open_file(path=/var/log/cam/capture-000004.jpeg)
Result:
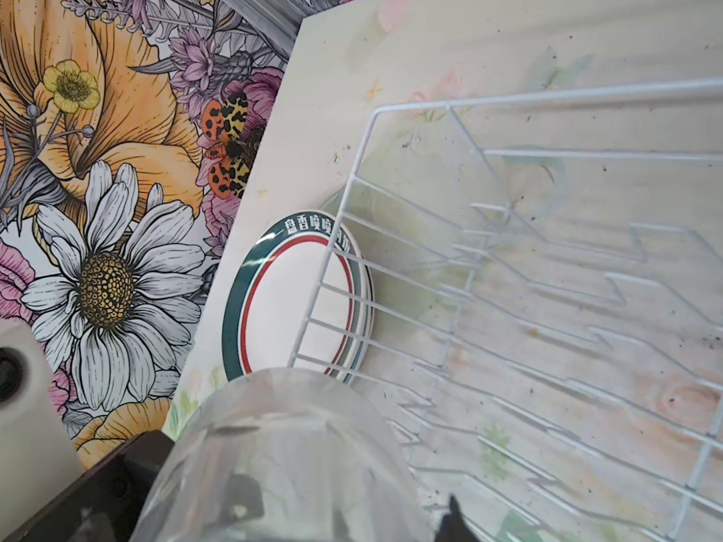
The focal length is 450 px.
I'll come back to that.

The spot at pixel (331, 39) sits 60.0 centimeters from the camera.
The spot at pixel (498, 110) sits 41.0 centimeters from the camera.
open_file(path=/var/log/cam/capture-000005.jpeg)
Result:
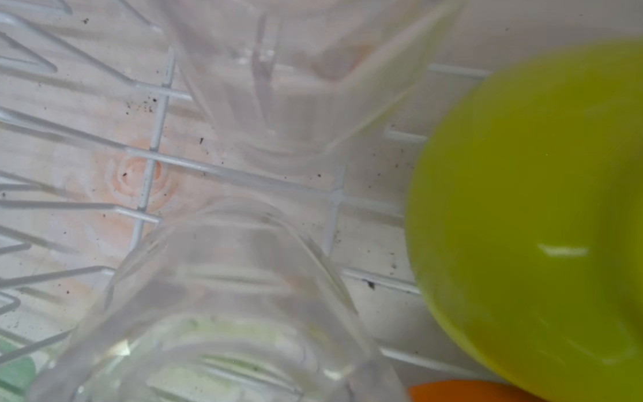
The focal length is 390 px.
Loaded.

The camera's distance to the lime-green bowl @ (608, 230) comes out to 10.5 centimeters.
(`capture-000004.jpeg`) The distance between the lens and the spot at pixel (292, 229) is 47.4 centimeters.
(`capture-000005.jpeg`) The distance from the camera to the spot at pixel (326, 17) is 7.0 centimeters.
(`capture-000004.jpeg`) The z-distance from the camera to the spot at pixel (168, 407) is 69.2 centimeters.
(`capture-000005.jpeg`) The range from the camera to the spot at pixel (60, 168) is 17.5 centimeters.
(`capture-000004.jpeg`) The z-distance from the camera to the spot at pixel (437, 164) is 43.4 centimeters.
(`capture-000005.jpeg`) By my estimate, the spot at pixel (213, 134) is 17.9 centimeters from the camera.
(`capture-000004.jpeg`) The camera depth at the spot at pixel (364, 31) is 55.9 centimeters.
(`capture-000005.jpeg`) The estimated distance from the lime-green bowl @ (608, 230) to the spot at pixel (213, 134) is 13.9 centimeters.
